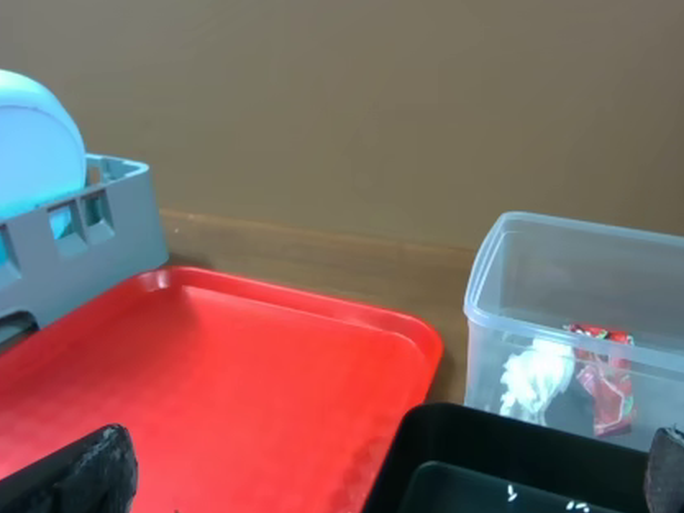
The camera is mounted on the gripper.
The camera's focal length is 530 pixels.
the depth at the spot at <643, 449>? A rough figure will do. Reply in plain English.
Answer: Roughly 28 centimetres from the viewpoint.
closer to camera: the spot at <310, 72> or the spot at <97, 458>? Reply in plain English.
Answer: The spot at <97, 458> is in front.
Quick one: depth of the spot at <10, 64>? A rough figure will do. Reply in plain English.
Answer: Maybe 70 centimetres.
Please report the distance between the lens and the spot at <571, 499>. A rough figure will do. Reply in plain English.
Answer: 30 centimetres.
how far away is the spot at <135, 395> from the camera in this shot
A rough figure will do. Reply in plain English.
Answer: The depth is 38 centimetres.
Quick one: depth of the spot at <112, 172>? A rough figure will do. Reply in plain English.
Answer: 57 centimetres or so.
Next, the distance between the spot at <310, 72> and the spot at <571, 499>. A rough figure will do. Reply in plain English.
Answer: Best guess: 48 centimetres.
